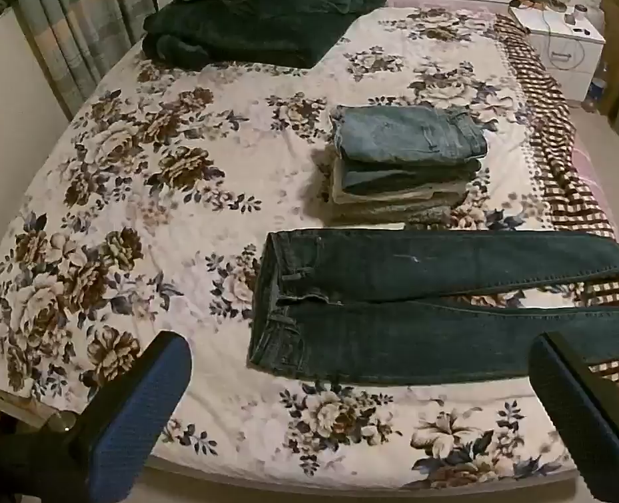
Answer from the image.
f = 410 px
I want to know how far the point at [484, 403] is from the camera. I need it in m.

About 0.699 metres.

Any idea how far the point at [365, 226] is from the point at [254, 170]? I need it in m.

About 0.346 metres.

closer one? the point at [17, 250] / the point at [465, 171]

The point at [465, 171].

